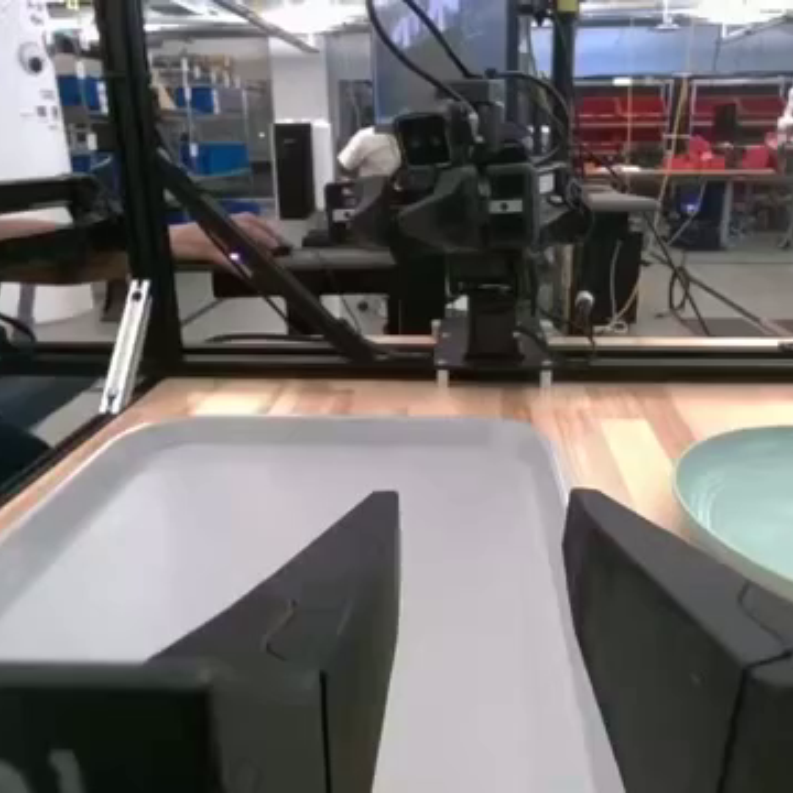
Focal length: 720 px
How much does the wrist need to advance for the fingertips to be even with the tray @ <203, 496> (m)? Number only. 0.361
Does the tray @ <203, 496> lie on the left-hand or right-hand side of the gripper? left
